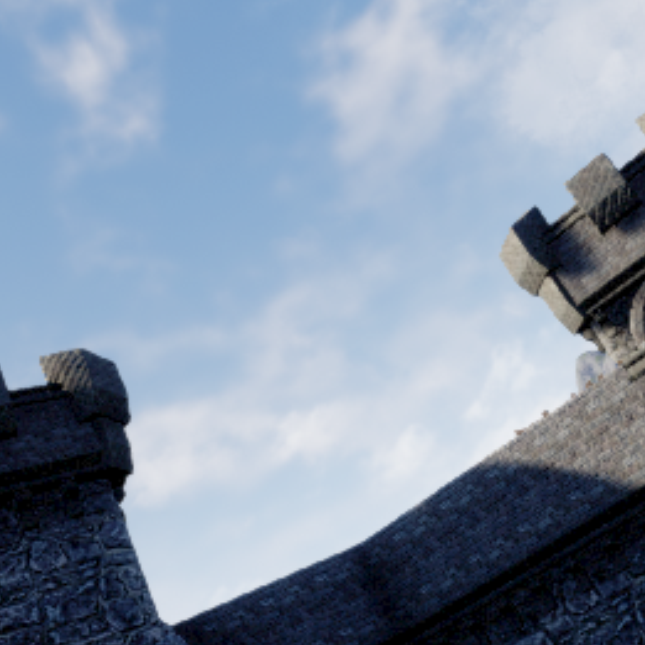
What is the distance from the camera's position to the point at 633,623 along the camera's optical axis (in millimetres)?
16665

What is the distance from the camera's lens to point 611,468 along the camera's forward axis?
1717cm

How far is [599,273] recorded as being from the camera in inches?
886

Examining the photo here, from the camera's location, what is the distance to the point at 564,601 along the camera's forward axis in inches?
695

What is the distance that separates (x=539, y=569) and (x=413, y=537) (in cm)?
340

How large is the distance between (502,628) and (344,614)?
158 inches

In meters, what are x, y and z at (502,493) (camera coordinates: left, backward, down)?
(-4.42, -18.57, 4.20)

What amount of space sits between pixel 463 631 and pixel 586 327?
964cm

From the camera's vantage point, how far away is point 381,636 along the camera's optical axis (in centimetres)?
1930

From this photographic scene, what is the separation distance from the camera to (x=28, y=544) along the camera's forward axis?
17.5 meters

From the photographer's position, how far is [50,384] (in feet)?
64.5

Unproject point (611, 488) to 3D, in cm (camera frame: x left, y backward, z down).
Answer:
(-653, -1709, 378)

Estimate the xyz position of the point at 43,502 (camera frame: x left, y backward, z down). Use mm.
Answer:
(6339, -18184, 4242)

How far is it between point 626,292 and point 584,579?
8.73 metres

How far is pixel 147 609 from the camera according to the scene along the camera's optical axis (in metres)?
17.4

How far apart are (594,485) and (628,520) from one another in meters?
1.05

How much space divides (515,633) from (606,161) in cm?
1319

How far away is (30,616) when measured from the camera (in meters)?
16.5
